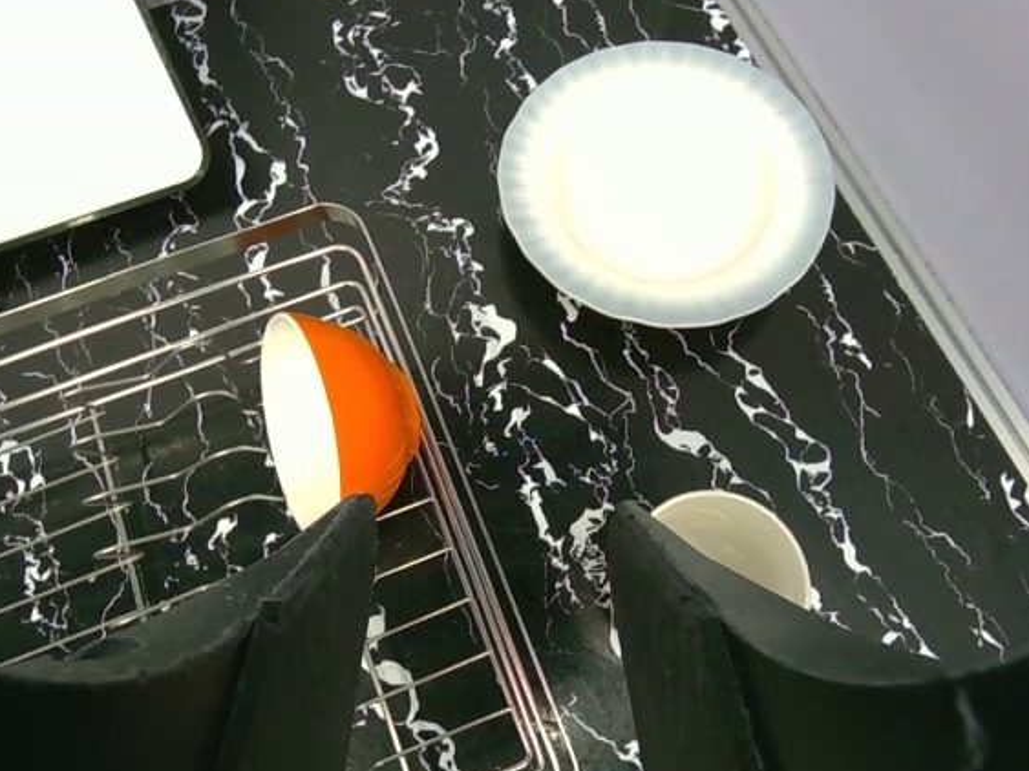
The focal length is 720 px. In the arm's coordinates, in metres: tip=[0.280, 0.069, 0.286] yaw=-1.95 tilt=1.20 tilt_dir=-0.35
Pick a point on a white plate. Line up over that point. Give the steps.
White plate: at (666, 185)
Going straight down, the gripper lands at: (520, 615)
Error right in the picture: about 0.101 m
Error up in the picture: about 0.274 m
Picture right, in the arm's axes = (cos(yaw), sin(yaw)) = (cos(-1.95), sin(-1.95)) = (-0.370, -0.929)
Picture up, in the arm's axes = (-sin(yaw), cos(yaw)) = (0.929, -0.370)
Move = error right * picture right + error up * picture up = 0.101 * (-0.370, -0.929) + 0.274 * (0.929, -0.370) = (0.217, -0.195) m
Goal = tip + move = (0.280, 0.069) + (0.217, -0.195) = (0.497, -0.126) m
Length of the move = sqrt(0.217^2 + (-0.195)^2) = 0.292 m
Lined up to begin with (within 0.02 m)? 0.292 >= 0.02, so no
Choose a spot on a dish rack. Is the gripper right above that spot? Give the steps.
Dish rack: at (90, 472)
Going straight down, the gripper lands at: (520, 615)
Error right in the picture: about -0.265 m
Error up in the picture: about 0.086 m
Picture right, in the arm's axes = (cos(yaw), sin(yaw)) = (cos(-1.95), sin(-1.95)) = (-0.370, -0.929)
Picture up, in the arm's axes = (-sin(yaw), cos(yaw)) = (0.929, -0.370)
Move = error right * picture right + error up * picture up = -0.265 * (-0.370, -0.929) + 0.086 * (0.929, -0.370) = (0.178, 0.214) m
Goal = tip + move = (0.280, 0.069) + (0.178, 0.214) = (0.458, 0.283) m
Length of the move = sqrt(0.178^2 + 0.214^2) = 0.278 m
Lined up (within 0.02 m)? 0.278 >= 0.02, so no
